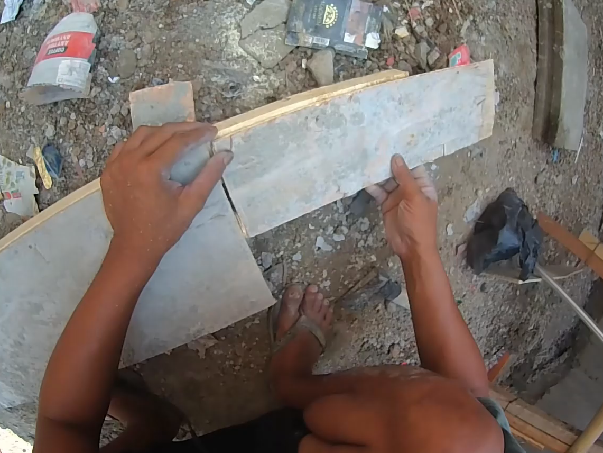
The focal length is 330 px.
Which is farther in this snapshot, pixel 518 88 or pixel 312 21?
pixel 518 88

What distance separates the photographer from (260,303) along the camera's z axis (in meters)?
0.430

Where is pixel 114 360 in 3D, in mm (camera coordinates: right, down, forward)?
(-202, 144, 286)

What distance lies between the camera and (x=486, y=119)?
41.7 cm

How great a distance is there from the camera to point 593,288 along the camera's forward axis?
48.57 inches

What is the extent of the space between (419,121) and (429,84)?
0.050m

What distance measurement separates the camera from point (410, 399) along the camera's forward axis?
21.5 cm

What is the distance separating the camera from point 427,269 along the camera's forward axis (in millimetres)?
390

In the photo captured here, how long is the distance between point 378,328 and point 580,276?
3.820 ft

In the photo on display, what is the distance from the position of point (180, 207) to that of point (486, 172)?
1.895 feet

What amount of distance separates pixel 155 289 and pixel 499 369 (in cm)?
112.4

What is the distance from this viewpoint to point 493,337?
0.846 m

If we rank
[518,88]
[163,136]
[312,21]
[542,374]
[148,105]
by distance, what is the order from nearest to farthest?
[163,136] < [148,105] < [312,21] < [518,88] < [542,374]

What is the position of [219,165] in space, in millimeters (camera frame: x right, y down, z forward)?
(-80, -58, 305)

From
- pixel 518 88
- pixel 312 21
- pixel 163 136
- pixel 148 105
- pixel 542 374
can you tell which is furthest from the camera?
pixel 542 374

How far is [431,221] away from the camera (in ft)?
1.276

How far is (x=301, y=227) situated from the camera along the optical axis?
1.601ft

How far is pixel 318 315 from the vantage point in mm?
534

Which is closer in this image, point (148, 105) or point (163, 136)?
point (163, 136)

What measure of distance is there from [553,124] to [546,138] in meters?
0.041

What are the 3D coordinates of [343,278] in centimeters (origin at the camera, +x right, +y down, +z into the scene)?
(7.1, 9.0, 55.5)

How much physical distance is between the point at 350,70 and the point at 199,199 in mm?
269
